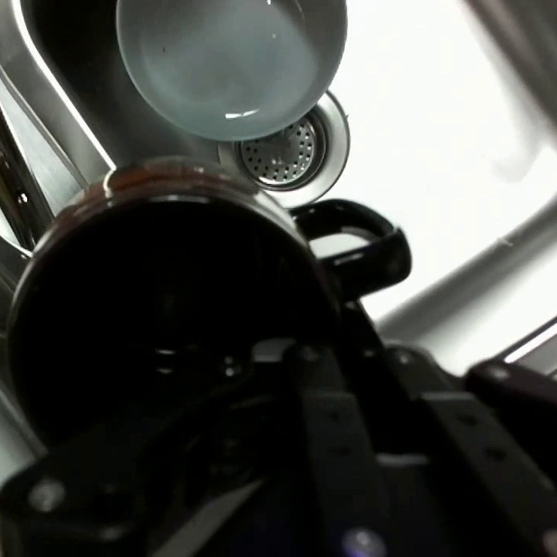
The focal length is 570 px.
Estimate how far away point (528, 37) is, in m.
0.470
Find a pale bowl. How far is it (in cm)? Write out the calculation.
Location: (232, 63)
Edge pixels: (126, 70), (336, 70)
Size in the image = 336 - 126 = 210 px
Actual size ~ 16.7 cm
Depth = focal length * actual size / size in the image = 570 * 16.7 / 210 = 45.3 cm
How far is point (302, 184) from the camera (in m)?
0.507
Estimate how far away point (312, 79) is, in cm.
46.4
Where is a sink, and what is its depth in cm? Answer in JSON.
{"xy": [452, 139], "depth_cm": 49.7}
